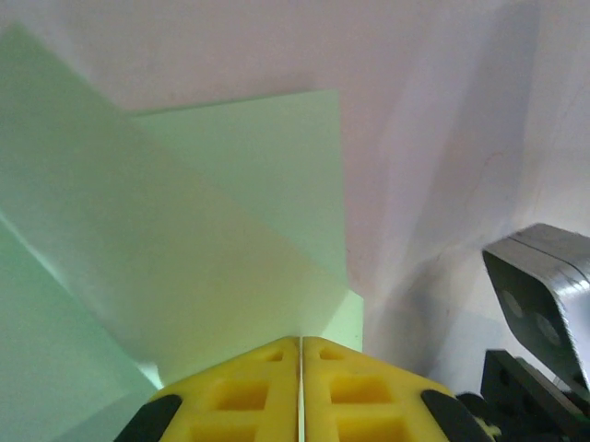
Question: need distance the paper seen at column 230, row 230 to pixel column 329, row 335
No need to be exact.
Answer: roughly 53 mm

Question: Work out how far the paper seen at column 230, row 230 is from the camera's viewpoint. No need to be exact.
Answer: roughly 83 mm

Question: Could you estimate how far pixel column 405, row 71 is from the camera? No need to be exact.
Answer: roughly 118 mm

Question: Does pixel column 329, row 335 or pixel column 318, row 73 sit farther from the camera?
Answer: pixel column 329, row 335

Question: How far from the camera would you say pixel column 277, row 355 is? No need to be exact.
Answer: roughly 81 mm

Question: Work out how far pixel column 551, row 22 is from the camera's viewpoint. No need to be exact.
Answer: roughly 210 mm

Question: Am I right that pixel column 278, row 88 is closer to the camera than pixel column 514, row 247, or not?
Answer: yes

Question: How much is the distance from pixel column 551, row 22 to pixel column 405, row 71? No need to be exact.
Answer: roughly 160 mm

